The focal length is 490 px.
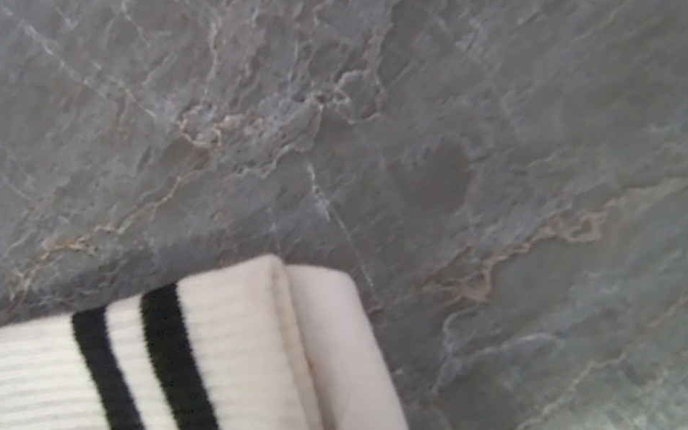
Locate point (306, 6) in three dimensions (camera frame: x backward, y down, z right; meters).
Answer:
(-0.103, -0.041, -0.008)

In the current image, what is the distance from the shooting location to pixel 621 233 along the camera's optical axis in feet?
0.320

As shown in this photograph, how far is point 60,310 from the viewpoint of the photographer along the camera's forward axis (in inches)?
4.61

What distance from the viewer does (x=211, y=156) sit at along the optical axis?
4.27 inches

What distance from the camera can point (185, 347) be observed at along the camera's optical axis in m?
0.101

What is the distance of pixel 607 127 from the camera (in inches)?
3.82

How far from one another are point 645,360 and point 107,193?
0.120 metres

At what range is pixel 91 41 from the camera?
0.364ft

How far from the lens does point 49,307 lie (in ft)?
0.385

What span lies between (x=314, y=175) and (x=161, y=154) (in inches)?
1.43

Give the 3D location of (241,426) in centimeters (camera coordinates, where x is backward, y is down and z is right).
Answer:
(-9.9, 4.1, -2.1)

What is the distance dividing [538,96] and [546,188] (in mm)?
17

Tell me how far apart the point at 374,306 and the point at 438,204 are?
0.024 metres

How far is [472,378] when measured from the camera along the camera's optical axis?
0.103 meters

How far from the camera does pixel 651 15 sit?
9.5 cm

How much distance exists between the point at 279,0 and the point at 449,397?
87mm

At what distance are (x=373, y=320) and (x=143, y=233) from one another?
57mm

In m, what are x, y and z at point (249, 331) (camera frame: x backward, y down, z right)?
(-0.098, 0.022, -0.020)
